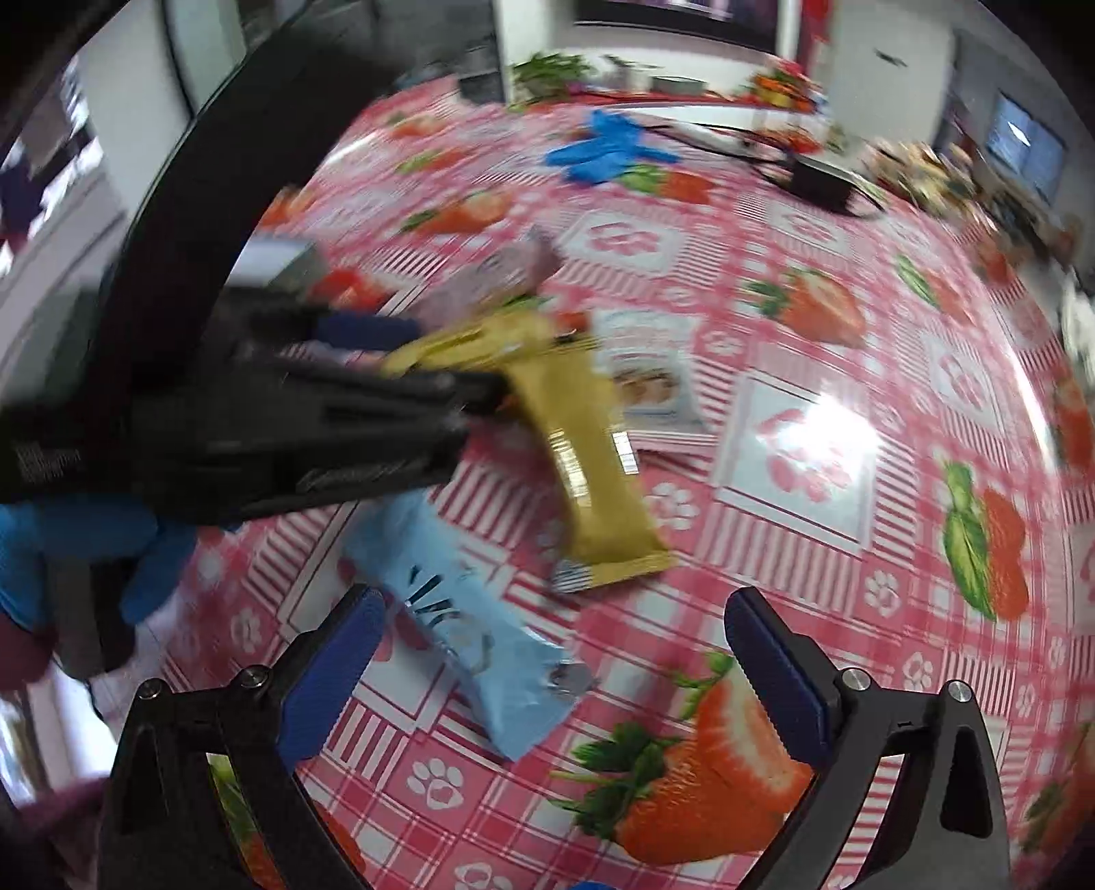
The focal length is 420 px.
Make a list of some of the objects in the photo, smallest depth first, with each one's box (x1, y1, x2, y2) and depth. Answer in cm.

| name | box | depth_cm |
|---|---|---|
| light blue snack packet | [344, 491, 593, 760] | 11.1 |
| white snack packet | [590, 309, 716, 454] | 15.5 |
| pink snack packet | [407, 226, 562, 332] | 19.6 |
| blue glove | [545, 110, 678, 184] | 29.4 |

